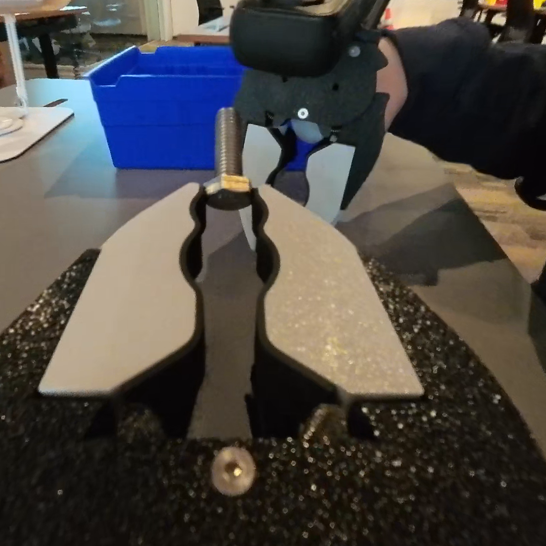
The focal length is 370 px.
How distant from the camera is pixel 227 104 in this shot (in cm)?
34.2

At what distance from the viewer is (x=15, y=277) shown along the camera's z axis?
24.4cm

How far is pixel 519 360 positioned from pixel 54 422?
0.807 ft

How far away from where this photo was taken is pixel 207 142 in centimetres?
37.3

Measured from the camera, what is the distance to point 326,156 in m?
0.22

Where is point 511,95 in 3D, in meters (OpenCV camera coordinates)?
(0.177, -0.137, 0.285)

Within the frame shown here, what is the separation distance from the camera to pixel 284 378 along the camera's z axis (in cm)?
7.5

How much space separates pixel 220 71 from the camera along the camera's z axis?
0.49 metres

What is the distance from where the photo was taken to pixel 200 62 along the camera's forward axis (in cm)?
48.4

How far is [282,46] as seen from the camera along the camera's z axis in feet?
0.42

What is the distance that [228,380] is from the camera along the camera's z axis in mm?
204

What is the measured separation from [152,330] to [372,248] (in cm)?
25.7

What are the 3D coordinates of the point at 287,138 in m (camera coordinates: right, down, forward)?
(0.009, -0.097, 0.253)

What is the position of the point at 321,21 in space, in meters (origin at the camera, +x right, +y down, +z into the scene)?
(0.017, -0.090, 0.121)
